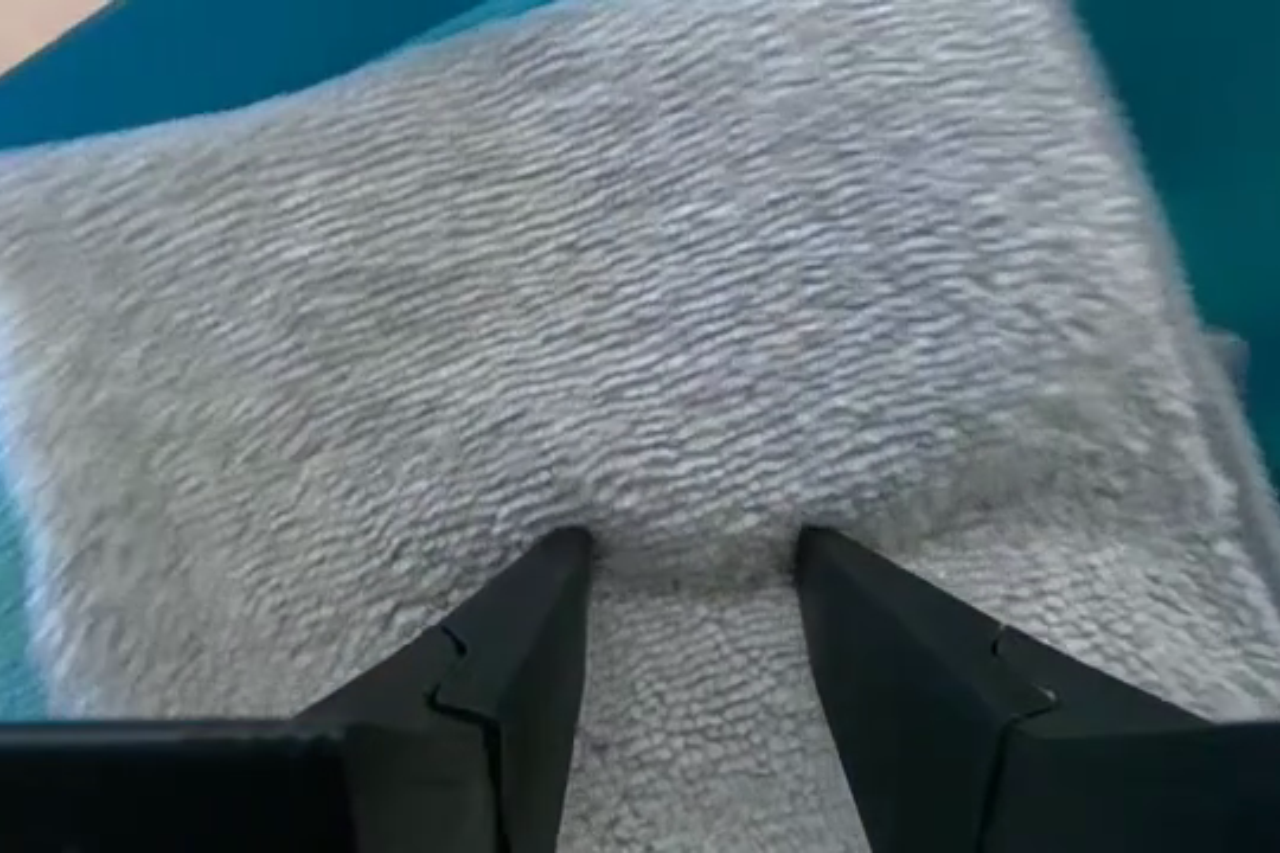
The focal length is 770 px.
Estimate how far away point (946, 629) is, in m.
0.074
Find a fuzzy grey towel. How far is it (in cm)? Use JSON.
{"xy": [681, 273], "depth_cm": 10.8}
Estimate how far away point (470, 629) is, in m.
0.073
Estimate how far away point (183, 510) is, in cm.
11.2
